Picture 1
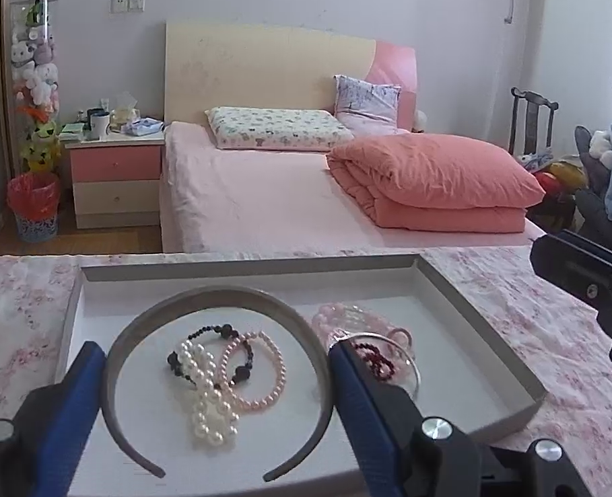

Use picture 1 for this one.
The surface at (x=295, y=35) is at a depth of 1.99 meters.
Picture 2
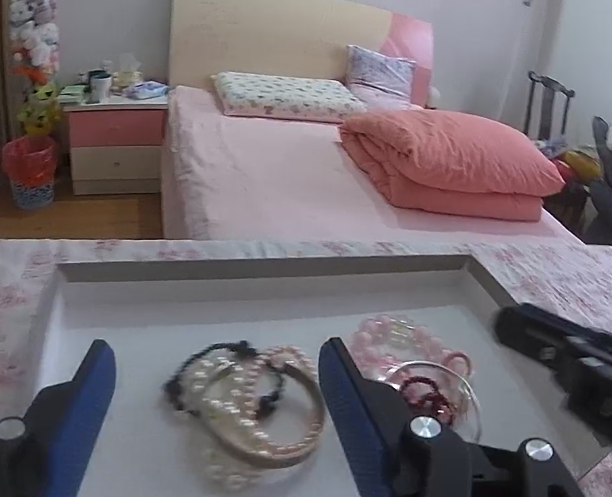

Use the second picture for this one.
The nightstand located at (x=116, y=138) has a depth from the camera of 1.61 meters.
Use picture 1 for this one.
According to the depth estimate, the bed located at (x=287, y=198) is 1.35 meters from the camera.
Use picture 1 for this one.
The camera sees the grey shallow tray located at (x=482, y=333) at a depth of 0.33 meters.
